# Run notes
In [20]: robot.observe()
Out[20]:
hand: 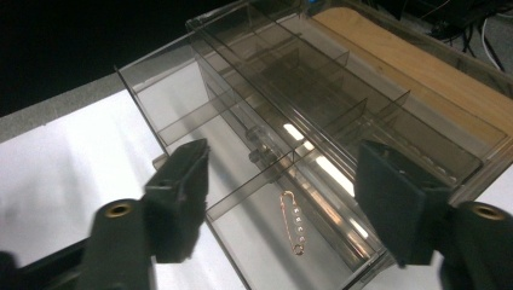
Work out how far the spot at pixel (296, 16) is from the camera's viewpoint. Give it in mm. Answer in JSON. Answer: {"result_mm": 258}
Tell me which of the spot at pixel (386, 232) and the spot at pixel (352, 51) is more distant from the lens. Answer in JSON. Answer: {"result": "spot at pixel (352, 51)"}
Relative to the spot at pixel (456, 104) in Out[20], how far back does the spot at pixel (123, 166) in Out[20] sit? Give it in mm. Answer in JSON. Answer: {"result_mm": 88}
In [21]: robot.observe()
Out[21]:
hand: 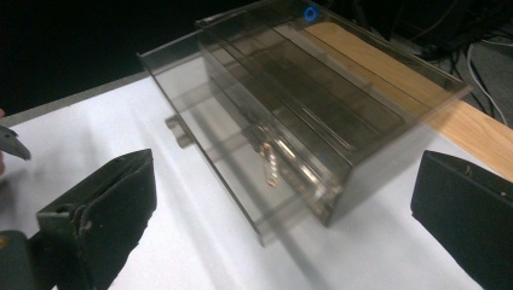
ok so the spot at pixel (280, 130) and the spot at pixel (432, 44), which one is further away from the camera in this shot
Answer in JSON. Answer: {"result": "spot at pixel (432, 44)"}
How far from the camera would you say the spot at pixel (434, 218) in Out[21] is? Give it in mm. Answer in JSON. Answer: {"result_mm": 80}
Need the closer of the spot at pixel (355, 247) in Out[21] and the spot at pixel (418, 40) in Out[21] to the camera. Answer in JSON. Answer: {"result": "spot at pixel (355, 247) in Out[21]"}
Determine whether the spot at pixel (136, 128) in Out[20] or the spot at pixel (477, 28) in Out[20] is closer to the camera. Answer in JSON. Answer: {"result": "spot at pixel (136, 128) in Out[20]"}
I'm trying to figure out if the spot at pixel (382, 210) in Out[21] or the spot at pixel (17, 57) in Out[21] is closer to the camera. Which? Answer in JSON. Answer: {"result": "spot at pixel (382, 210) in Out[21]"}
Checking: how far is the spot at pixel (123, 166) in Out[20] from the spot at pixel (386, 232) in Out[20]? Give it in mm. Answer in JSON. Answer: {"result_mm": 261}
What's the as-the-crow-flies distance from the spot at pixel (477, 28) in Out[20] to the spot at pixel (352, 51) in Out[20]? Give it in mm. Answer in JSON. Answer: {"result_mm": 1569}
